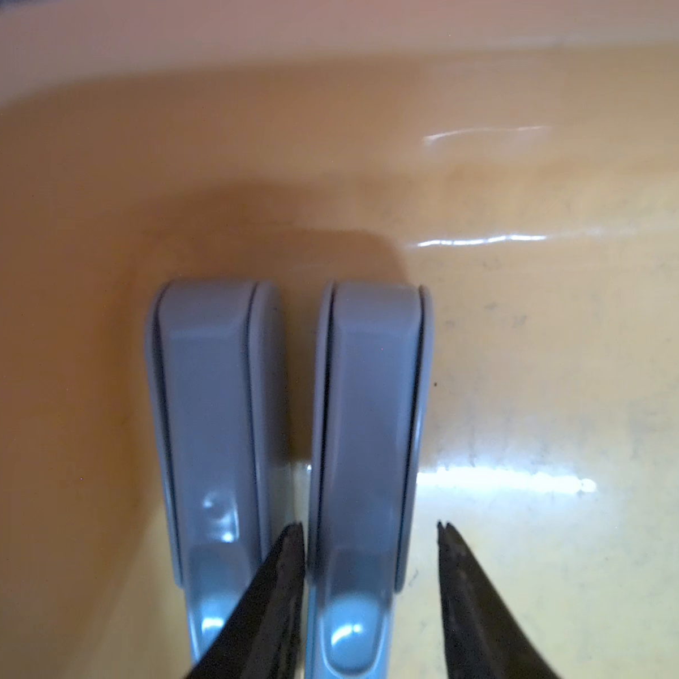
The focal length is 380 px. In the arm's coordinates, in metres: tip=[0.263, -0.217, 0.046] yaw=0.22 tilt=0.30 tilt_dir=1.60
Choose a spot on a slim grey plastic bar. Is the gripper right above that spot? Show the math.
Slim grey plastic bar: at (374, 340)
Where the gripper would land: (365, 548)
Gap right in the picture ≈ 0.002 m
Gap up in the picture ≈ 0.050 m
Picture right, in the arm's axes = (cos(yaw), sin(yaw)) = (cos(0.22), sin(0.22)) = (0.976, 0.218)
Picture up, in the arm's axes = (-sin(yaw), cos(yaw)) = (-0.218, 0.976)
Move = gap right × picture right + gap up × picture up = 0.002 × (0.976, 0.218) + 0.050 × (-0.218, 0.976) = (-0.009, 0.049) m
Target = tip + move = (0.263, -0.217) + (-0.009, 0.049) = (0.254, -0.168) m
Length of the move = √((-0.009)² + 0.049²) = 0.050 m
Lined up (within 0.02 m)? 0.050 ≥ 0.02, so no
